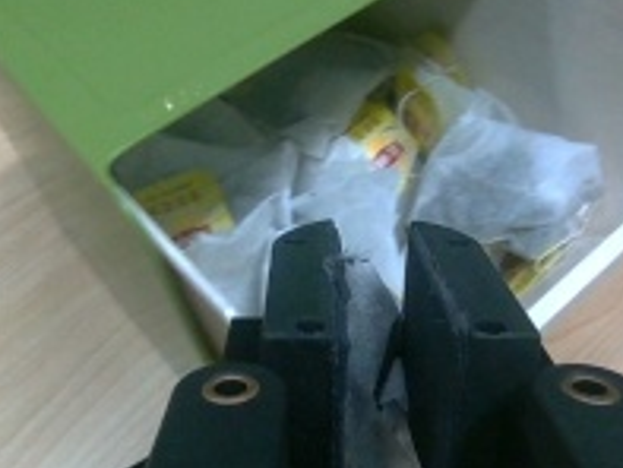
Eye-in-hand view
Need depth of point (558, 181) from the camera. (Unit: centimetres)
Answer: I'd estimate 21.0 centimetres.
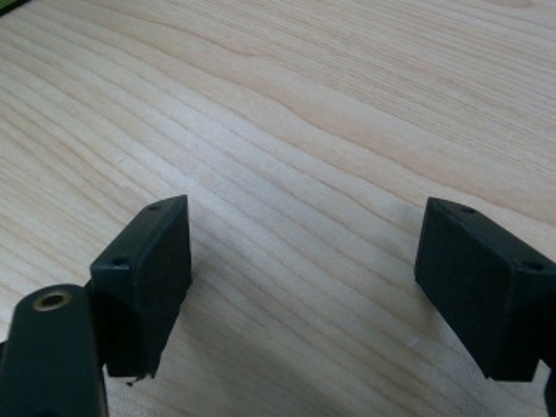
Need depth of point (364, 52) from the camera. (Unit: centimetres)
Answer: I'd estimate 15.3 centimetres.
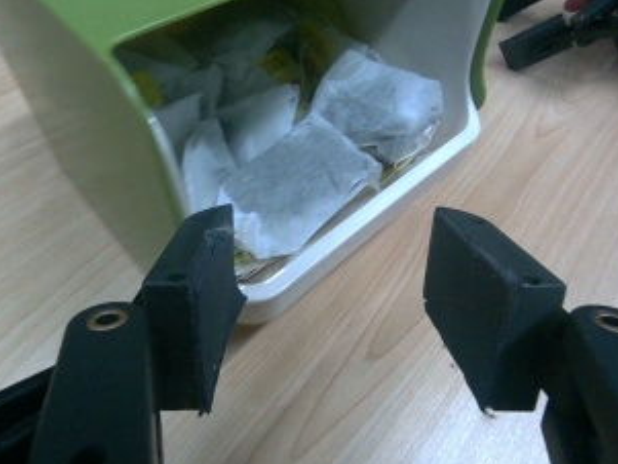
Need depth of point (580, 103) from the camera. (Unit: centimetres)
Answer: I'd estimate 30.3 centimetres.
